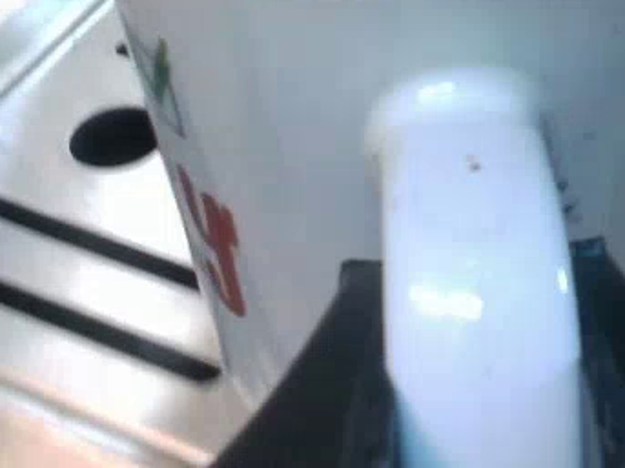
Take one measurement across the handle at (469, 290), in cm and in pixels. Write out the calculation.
Real span ~ 1.6 cm
Edge pixels: (383, 297), (572, 282)
Span in pixels = sqrt((572 - 383)**2 + (297 - 282)**2) = 190 px
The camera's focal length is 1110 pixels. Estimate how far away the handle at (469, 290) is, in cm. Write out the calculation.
Depth = focal length * real span / span in pixels = 1110 * 1.6 / 190 = 9.3 cm
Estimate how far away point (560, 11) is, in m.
0.112
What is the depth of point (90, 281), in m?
0.198
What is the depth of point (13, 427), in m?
0.180
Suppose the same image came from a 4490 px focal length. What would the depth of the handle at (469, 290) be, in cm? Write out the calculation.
Depth = focal length * real span / span in pixels = 4490 * 1.6 / 190 = 37.8 cm
